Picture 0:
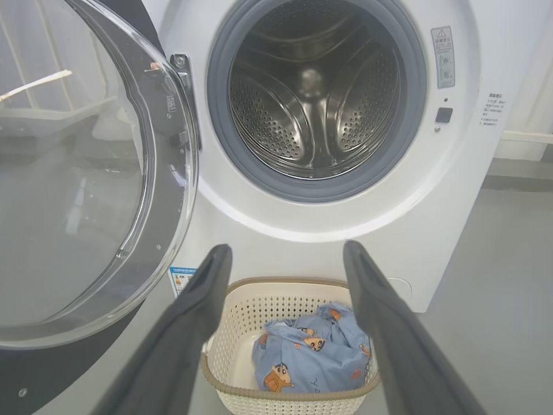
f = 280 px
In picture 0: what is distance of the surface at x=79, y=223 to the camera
around 29.2 centimeters
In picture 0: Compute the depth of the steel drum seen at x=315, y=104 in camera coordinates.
around 46.8 centimeters
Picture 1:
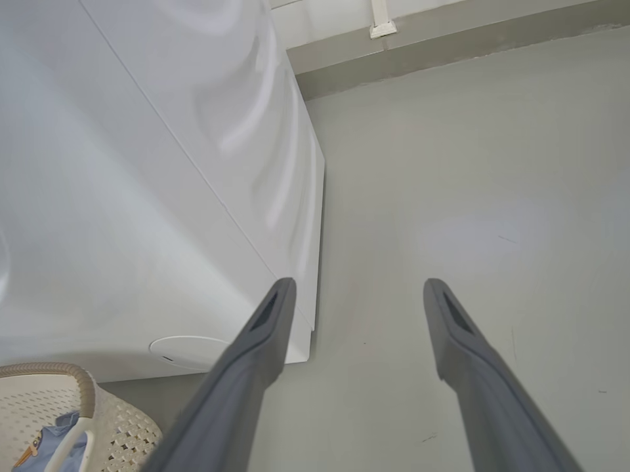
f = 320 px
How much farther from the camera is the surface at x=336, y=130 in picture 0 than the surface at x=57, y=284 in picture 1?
22.1 centimeters
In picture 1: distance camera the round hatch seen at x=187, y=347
around 35.2 centimeters
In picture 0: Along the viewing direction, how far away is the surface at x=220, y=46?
around 39.4 centimeters
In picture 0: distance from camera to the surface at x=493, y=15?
around 33.2 centimeters
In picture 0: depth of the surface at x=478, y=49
around 35.7 centimeters
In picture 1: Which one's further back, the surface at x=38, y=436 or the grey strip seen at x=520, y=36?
the grey strip seen at x=520, y=36
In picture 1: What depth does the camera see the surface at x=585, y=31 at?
around 67.6 centimeters
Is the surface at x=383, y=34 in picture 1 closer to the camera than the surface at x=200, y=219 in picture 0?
nope
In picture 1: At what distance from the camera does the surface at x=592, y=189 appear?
around 42.0 centimeters
